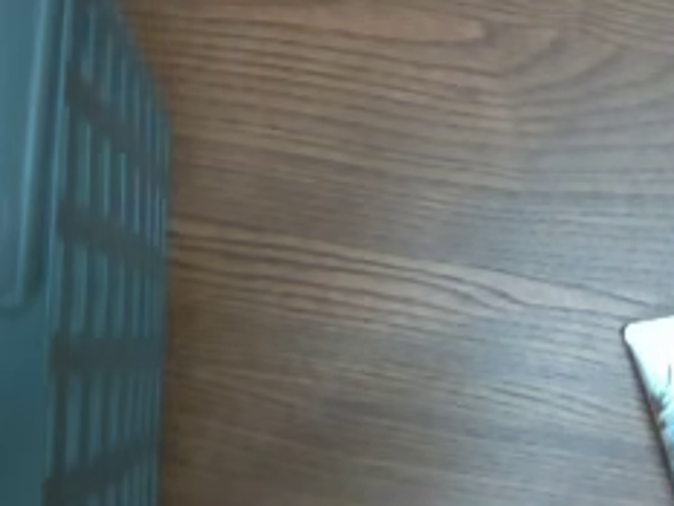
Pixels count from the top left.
- Where along the depth axis is the surface at (76, 429), counting from the camera? No need to be exact. Tell me briefly.
- Depth: 11 inches.
- From where this photo was taken, how far away is the surface at (652, 73)? No need to be exact. Tell me briefly.
- 18 inches, roughly.
- Camera distance of the surface at (556, 169)? No need to be exact. Tell me briefly.
- Somewhere near 18 inches.
